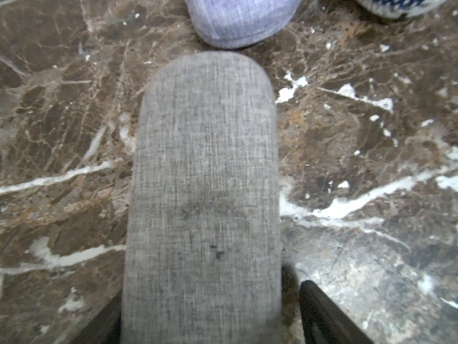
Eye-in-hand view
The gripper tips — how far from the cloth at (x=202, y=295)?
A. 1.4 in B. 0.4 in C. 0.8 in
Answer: A.
